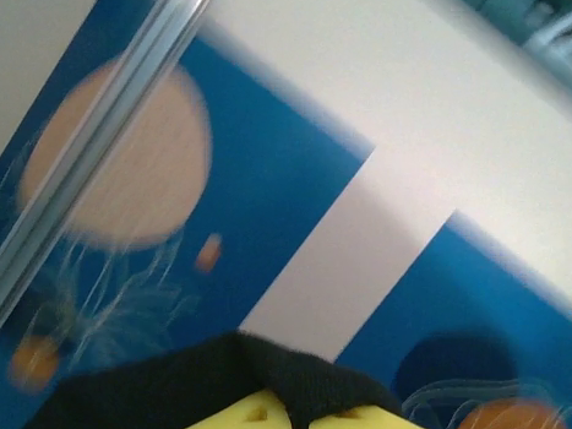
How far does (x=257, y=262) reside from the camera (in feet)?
1.955

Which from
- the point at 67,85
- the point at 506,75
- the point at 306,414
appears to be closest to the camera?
the point at 306,414

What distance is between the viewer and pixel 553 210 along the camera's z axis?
1.860 ft

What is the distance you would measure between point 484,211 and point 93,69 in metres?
0.463

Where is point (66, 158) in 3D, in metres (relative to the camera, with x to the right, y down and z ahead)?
(-0.252, -0.064, 0.559)

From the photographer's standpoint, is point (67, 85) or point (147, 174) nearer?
point (67, 85)

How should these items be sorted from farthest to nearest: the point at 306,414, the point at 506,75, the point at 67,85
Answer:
1. the point at 506,75
2. the point at 67,85
3. the point at 306,414

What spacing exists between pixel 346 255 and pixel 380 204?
0.075 m

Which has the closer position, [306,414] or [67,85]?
[306,414]

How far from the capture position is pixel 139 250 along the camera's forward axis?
0.603 metres

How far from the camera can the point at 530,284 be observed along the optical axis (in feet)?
1.902

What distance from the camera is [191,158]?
1.916ft

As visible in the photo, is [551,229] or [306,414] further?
[551,229]

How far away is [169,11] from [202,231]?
24.9 cm

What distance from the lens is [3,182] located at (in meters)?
0.484

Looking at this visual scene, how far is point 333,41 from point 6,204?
0.401 metres

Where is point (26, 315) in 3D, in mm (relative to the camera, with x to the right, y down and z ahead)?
(-338, 132, 623)

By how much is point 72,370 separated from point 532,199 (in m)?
0.620

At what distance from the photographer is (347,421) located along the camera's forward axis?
7.6 centimetres

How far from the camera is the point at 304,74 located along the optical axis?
0.563 m

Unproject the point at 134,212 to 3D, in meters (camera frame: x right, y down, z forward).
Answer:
(-0.187, -0.002, 0.597)

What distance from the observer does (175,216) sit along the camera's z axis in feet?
1.950

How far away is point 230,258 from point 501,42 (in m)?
0.403
